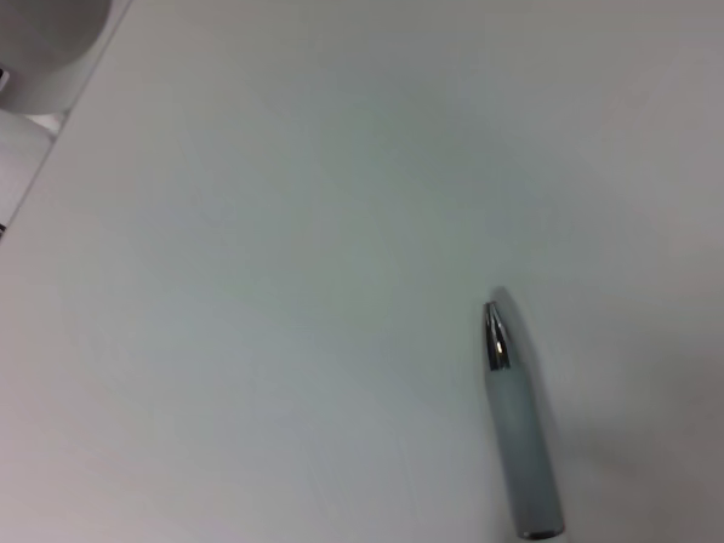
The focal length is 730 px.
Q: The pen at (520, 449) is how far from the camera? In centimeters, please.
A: 17.4 centimeters
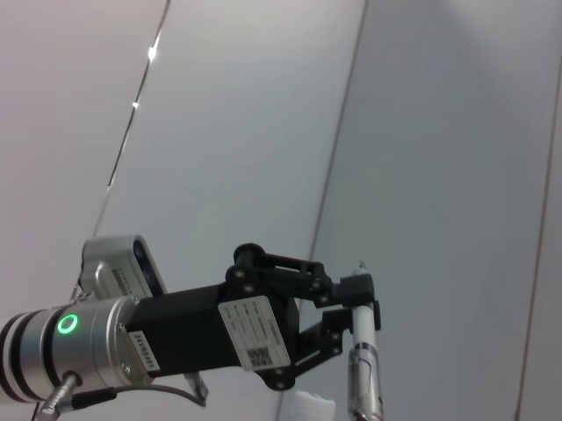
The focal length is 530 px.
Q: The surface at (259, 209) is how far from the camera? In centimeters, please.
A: 90.0 centimeters
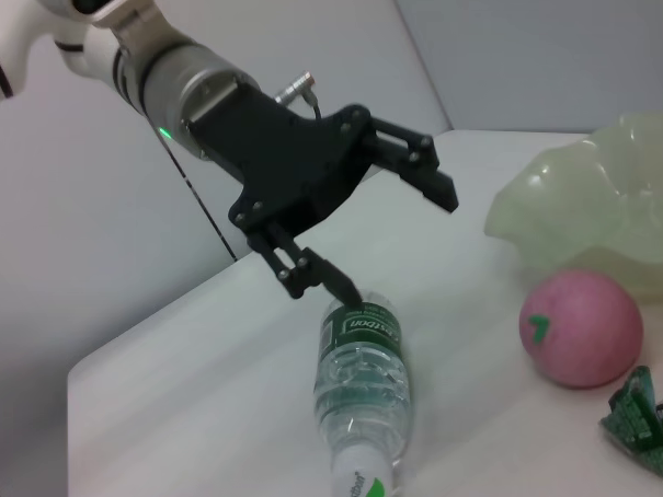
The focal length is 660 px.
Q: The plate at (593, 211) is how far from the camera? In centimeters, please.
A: 52.0 centimeters
